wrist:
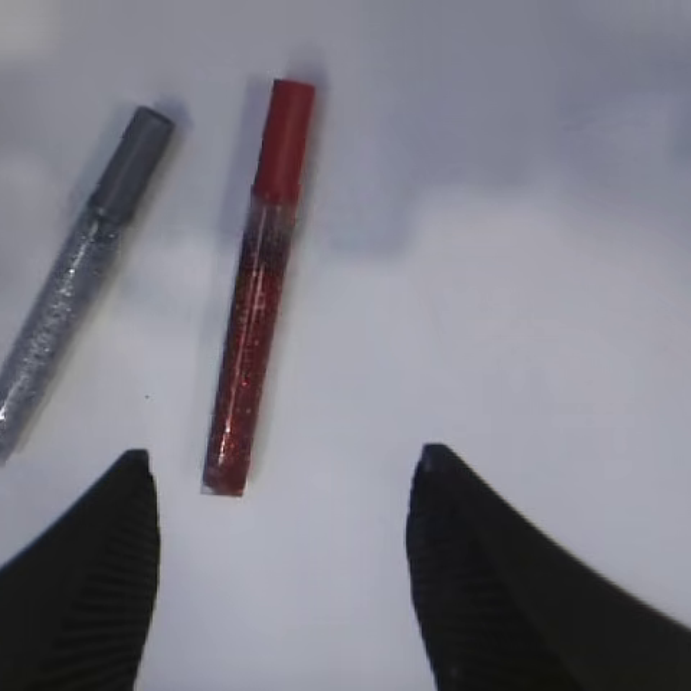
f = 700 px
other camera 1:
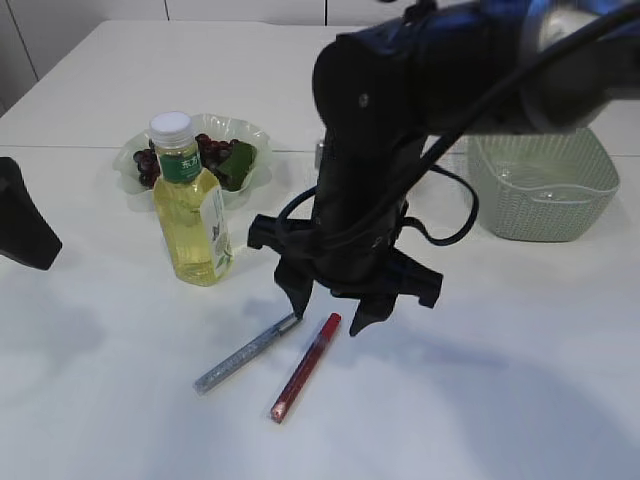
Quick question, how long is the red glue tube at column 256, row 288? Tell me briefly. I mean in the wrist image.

Probably 12.7 centimetres.

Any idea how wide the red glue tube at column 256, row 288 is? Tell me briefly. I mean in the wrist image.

Best guess: 1.4 centimetres.

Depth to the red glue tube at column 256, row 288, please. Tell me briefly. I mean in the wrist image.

Approximately 20.7 centimetres.

